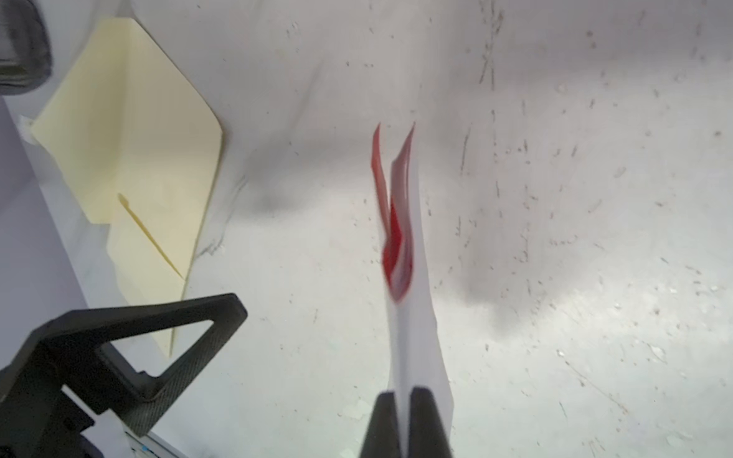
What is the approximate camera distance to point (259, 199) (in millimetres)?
275

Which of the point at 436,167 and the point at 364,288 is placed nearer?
the point at 436,167

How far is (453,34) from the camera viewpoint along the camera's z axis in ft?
0.504

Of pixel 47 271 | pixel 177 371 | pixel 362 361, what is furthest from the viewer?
pixel 47 271

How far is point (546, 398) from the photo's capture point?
0.631 ft

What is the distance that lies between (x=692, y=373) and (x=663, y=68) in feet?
0.335

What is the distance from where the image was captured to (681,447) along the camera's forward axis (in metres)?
0.161

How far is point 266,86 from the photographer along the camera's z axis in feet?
0.759

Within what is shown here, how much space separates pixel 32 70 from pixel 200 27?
0.872ft

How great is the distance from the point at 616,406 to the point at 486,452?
81 millimetres

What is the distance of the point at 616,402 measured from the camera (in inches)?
6.72

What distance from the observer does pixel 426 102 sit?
17.2 cm

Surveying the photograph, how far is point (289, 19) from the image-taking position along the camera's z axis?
0.202 m

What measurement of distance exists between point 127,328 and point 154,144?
6.82 inches

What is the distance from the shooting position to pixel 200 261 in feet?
1.178

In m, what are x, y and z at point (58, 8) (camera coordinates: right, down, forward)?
(-0.261, -0.177, 0.361)

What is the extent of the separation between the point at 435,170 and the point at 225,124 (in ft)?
0.500

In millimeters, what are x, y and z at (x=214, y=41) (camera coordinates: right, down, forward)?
(-89, -105, 245)

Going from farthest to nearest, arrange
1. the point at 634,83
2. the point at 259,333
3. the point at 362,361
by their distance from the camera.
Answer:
1. the point at 259,333
2. the point at 362,361
3. the point at 634,83

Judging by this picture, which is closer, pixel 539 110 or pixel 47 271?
pixel 539 110

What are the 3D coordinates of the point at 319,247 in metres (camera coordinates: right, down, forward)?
(-0.027, 0.008, 0.255)

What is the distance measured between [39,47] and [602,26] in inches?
18.86

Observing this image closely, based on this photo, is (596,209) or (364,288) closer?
(596,209)
